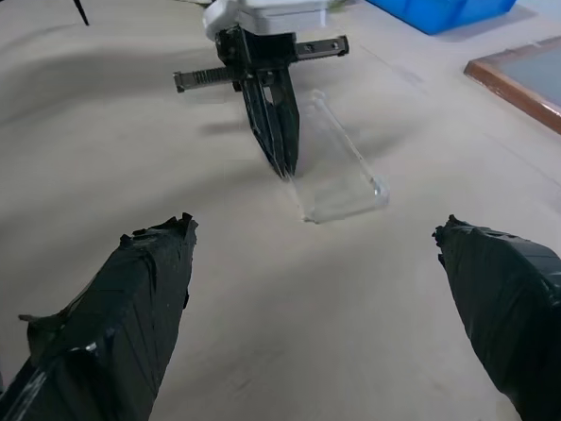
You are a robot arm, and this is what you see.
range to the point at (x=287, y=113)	253 millimeters.
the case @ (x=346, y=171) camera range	263 millimeters.
